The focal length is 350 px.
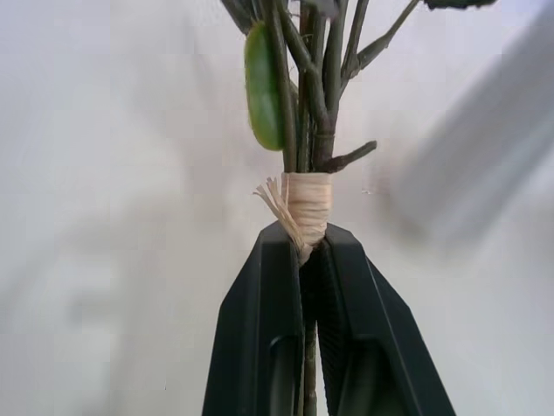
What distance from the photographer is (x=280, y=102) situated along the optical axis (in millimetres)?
83

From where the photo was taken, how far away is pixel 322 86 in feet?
0.264

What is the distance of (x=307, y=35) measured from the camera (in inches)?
3.12

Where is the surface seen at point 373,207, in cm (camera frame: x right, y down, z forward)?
(6.0, 0.0, 21.3)

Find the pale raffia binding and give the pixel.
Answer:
(308, 200)

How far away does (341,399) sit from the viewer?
6.5 centimetres

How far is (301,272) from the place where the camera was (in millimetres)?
80

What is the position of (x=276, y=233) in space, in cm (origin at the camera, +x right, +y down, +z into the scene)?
(0.0, 0.6, 8.0)

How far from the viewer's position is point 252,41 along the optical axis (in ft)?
0.265

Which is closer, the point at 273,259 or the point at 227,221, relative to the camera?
the point at 273,259

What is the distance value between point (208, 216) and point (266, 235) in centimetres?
11.8

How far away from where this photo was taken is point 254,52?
0.265 ft

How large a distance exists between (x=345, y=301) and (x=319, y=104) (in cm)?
4.5

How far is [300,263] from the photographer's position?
3.14 inches

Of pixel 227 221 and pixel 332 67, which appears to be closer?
pixel 332 67
